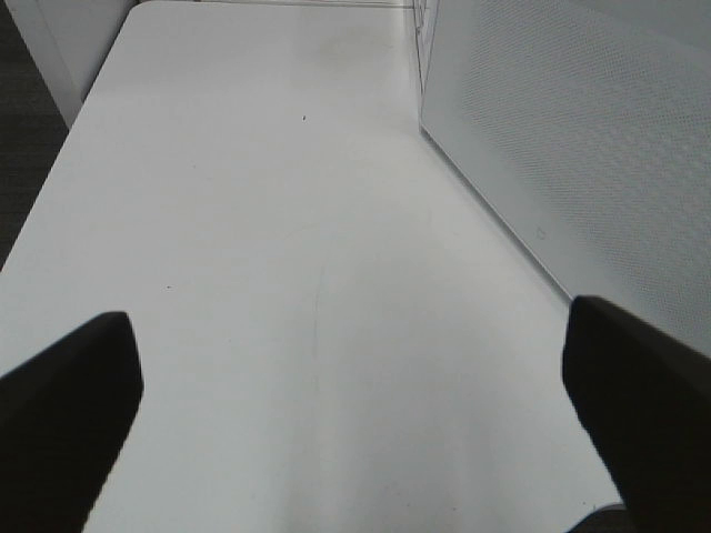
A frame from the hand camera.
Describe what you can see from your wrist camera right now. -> I see a mostly empty, pale flat surface with a grey, finely textured panel along the right side. Two dark gripper fingers reach in from the lower left and lower right. There are a few tiny dark specks on the surface, and a darker area is visible at the upper left.
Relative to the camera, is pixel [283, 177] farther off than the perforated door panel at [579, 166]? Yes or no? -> yes
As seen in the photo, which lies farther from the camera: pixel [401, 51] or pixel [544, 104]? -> pixel [401, 51]
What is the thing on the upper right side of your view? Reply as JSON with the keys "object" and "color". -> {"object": "flat panel with a fine dotted or perforated texture", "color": "light grey"}
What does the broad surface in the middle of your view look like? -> It is a smooth, pale grey-white surface with a few small dark specks and faint marks.
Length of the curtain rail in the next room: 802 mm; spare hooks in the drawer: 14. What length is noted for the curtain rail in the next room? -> The curtain rail in the next room is noted as 802 mm long.
